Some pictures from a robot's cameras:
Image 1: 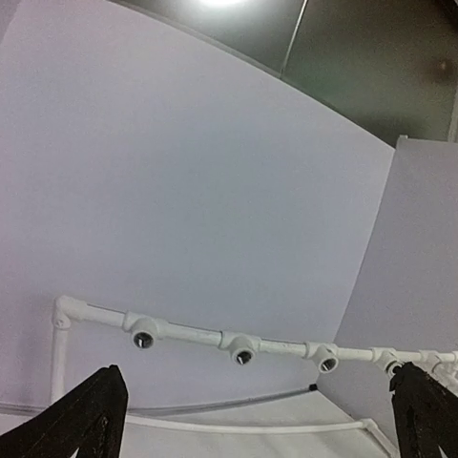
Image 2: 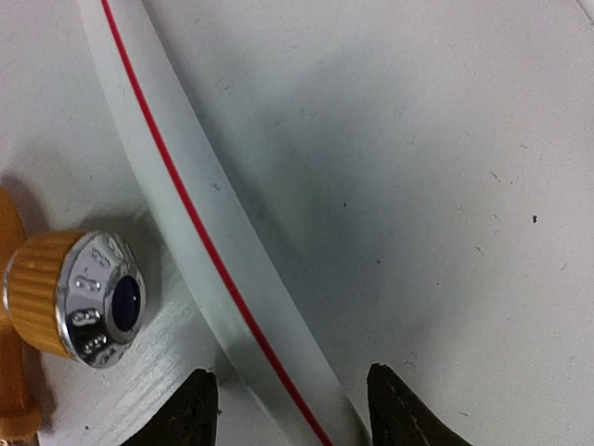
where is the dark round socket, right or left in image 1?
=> Left
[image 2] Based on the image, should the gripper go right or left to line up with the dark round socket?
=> Left
